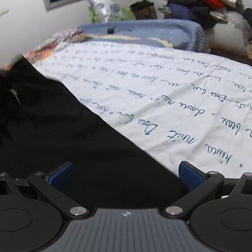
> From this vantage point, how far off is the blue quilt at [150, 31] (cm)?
~87.8 cm.
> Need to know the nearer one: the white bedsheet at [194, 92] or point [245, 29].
The white bedsheet at [194, 92].
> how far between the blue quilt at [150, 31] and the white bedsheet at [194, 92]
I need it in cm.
~79.9 cm.
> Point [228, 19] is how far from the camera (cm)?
~111.9 cm.
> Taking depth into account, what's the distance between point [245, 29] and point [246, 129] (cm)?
~168.9 cm.
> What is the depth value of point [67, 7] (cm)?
~172.7 cm.
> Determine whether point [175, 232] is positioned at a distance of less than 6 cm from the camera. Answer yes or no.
Yes.
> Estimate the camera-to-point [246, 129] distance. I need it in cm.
~19.3 cm.
